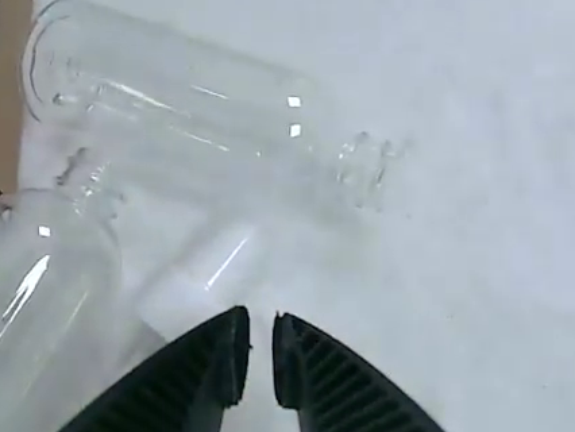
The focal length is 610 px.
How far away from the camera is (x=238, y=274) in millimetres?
174

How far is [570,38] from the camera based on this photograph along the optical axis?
206 millimetres

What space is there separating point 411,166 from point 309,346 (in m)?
0.090

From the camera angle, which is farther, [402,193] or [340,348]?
[402,193]

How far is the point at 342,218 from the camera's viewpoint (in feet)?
0.622

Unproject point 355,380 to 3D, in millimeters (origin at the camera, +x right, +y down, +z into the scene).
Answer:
(13, 30, 111)

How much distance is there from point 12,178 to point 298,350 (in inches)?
5.14

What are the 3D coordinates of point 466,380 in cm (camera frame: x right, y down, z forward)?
(4.9, 4.5, 16.4)

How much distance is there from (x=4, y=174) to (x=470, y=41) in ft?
0.529

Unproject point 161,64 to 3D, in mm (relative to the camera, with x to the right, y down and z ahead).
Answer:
(-46, -55, 223)

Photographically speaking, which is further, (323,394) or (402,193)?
(402,193)

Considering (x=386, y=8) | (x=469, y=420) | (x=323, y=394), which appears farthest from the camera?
(x=386, y=8)

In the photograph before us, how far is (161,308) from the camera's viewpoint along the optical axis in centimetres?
16.4

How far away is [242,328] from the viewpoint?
13.1 centimetres

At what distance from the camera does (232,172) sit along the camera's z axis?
202 millimetres

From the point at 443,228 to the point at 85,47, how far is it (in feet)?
0.476

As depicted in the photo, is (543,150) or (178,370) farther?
(543,150)

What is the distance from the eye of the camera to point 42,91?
22.0cm

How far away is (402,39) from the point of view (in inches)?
8.50

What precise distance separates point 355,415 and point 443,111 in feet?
0.417

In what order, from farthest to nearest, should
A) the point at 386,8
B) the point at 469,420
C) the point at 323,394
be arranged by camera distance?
the point at 386,8 → the point at 469,420 → the point at 323,394

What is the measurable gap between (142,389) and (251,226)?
3.37 inches

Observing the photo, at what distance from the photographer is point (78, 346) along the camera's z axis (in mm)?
184
